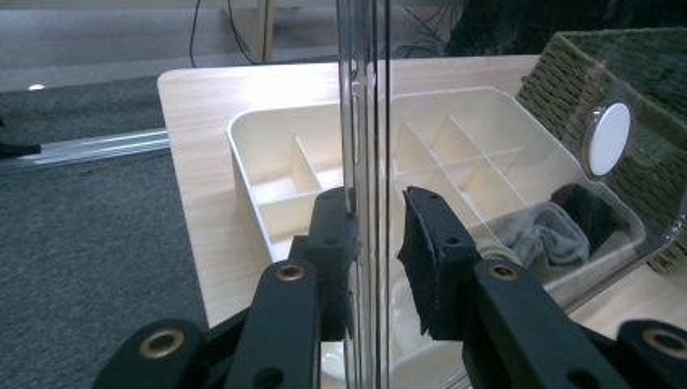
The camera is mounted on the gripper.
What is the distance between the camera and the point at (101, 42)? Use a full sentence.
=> By my estimate, the point at (101, 42) is 136.6 centimetres from the camera.
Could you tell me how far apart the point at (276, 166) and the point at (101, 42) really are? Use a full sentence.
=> The distance of the point at (276, 166) from the point at (101, 42) is about 149.3 centimetres.
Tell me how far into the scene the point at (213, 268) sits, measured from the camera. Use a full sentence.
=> From the lens, the point at (213, 268) is about 26.1 centimetres away.
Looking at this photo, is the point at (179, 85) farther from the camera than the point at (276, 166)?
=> Yes.
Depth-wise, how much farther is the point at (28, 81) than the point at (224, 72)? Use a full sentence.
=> The front-to-back separation from the point at (224, 72) back to the point at (28, 81) is 75.8 centimetres.
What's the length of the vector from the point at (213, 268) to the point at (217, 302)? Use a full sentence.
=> The distance separating the point at (213, 268) and the point at (217, 302) is roughly 2.7 centimetres.
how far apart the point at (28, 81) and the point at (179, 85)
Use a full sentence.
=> The vector from the point at (28, 81) to the point at (179, 85) has a length of 120.9 centimetres.
